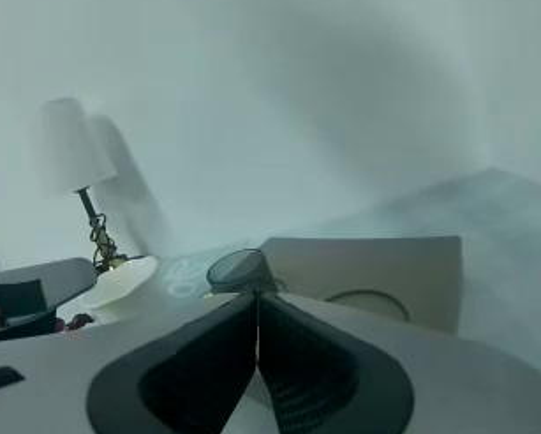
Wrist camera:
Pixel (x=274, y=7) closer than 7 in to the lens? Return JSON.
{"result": false}
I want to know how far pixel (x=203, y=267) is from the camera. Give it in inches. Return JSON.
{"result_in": 18.5}
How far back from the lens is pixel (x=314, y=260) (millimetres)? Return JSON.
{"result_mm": 288}
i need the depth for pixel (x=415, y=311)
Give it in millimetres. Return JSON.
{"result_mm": 175}
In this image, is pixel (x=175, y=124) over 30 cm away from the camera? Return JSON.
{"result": true}
